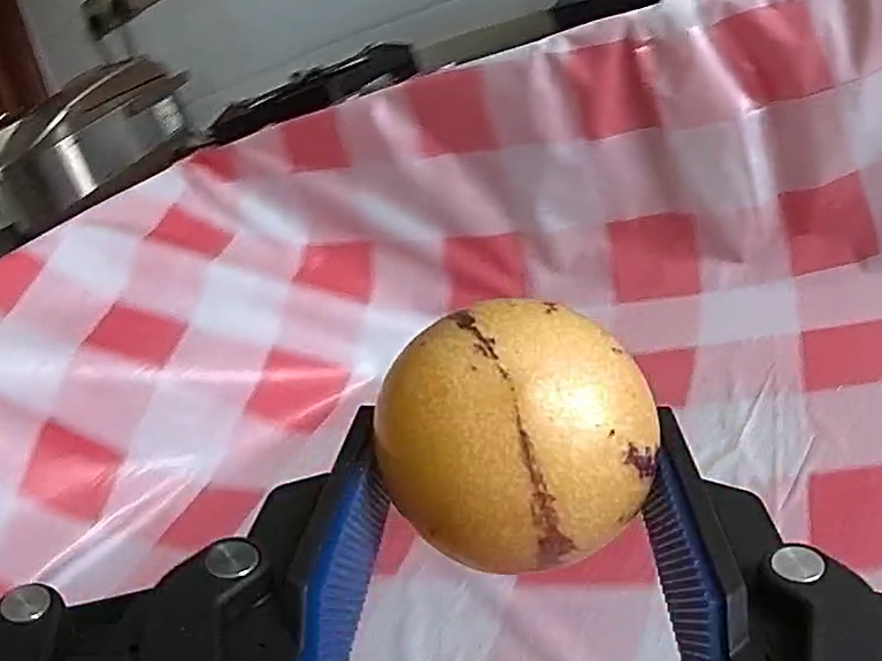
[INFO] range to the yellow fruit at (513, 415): 4 inches.
